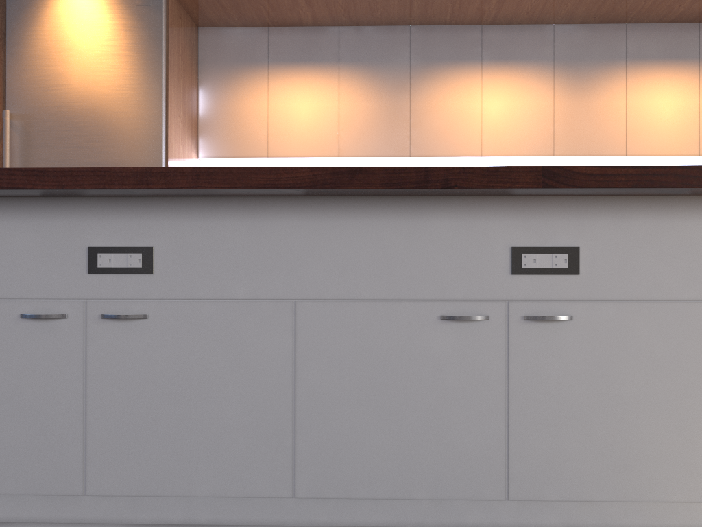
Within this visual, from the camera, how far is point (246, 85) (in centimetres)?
416

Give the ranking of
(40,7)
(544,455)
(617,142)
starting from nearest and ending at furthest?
(544,455) < (40,7) < (617,142)

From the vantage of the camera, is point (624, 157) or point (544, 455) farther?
point (624, 157)

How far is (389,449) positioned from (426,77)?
321 cm

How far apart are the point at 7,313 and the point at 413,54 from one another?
3.30 metres

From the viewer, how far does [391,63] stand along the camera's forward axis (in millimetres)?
4138

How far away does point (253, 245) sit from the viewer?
148 centimetres

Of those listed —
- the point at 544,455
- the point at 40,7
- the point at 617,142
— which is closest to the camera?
the point at 544,455

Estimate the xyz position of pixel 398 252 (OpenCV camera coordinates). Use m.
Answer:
(0.05, -0.06, 1.47)

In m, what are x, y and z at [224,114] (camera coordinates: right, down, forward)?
(-1.05, -1.11, 4.17)

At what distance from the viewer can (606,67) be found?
13.5 ft

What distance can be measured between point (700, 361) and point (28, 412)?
1.64 metres

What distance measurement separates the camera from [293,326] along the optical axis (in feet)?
4.86

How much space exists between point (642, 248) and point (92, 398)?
1389 mm

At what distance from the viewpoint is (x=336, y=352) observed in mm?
1477

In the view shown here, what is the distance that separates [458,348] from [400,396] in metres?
0.18

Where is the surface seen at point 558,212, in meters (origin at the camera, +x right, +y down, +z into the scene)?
(0.44, -0.16, 1.46)

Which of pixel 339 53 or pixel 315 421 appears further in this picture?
pixel 339 53

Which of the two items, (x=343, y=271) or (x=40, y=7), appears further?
(x=40, y=7)

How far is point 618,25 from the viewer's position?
161 inches

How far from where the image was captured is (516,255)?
1.46 m

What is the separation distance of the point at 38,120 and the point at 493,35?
9.62ft

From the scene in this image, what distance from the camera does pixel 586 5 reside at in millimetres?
3838
